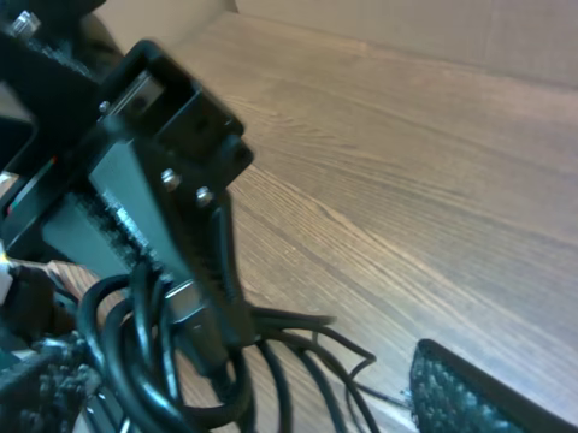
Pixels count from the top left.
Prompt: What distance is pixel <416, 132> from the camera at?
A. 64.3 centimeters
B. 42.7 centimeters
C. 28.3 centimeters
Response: A.

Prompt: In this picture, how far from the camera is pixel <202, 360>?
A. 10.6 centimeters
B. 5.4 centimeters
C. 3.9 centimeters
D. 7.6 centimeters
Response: A.

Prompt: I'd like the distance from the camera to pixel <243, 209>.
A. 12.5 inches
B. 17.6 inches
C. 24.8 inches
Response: C.

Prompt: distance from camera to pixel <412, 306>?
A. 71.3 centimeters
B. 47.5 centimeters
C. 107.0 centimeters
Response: B.

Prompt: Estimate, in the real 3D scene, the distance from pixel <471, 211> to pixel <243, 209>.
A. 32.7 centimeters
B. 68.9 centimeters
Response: A.

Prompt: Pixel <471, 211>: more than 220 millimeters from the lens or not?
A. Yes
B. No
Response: A.

